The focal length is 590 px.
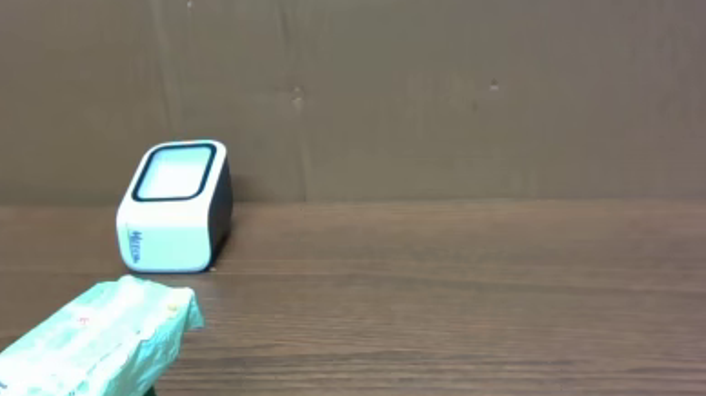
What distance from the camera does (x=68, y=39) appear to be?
2.047ft

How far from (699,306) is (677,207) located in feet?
0.537

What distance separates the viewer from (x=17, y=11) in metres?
0.621

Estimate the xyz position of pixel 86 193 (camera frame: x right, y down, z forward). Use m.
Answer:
(-0.333, -0.006, 0.700)

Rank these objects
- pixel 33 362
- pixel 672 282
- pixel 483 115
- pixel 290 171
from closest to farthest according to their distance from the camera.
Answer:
pixel 33 362 < pixel 672 282 < pixel 483 115 < pixel 290 171

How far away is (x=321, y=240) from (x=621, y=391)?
0.930 ft

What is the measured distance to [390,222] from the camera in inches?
23.23

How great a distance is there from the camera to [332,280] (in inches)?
19.45

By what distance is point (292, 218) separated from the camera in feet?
2.022

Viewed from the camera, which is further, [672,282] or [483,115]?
[483,115]

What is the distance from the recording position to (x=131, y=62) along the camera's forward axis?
0.623 meters

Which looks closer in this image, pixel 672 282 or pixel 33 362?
pixel 33 362

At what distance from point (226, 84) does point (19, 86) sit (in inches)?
10.42

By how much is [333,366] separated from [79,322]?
7.14 inches

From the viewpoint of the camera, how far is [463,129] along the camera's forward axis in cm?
59.9

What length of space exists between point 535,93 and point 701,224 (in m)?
0.177

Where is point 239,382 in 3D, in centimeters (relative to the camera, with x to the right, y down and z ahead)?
(-7.6, 12.3, 38.2)

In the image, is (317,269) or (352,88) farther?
(352,88)

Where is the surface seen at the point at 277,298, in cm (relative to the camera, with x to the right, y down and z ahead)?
(-6.2, 8.2, 47.5)

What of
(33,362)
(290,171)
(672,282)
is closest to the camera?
(33,362)

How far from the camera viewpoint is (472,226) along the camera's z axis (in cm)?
56.9

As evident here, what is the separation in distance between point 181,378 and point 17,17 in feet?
1.574

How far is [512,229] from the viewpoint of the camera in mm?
556
